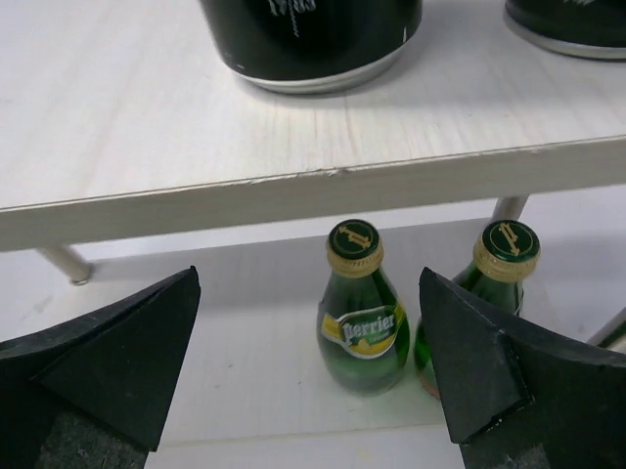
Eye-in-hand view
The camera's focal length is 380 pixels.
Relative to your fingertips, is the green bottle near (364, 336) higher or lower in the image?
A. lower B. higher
A. lower

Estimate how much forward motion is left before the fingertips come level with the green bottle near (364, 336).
14 mm

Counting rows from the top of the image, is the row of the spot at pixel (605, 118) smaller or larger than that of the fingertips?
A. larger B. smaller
B. smaller

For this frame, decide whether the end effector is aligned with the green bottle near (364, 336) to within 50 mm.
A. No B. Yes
A. No

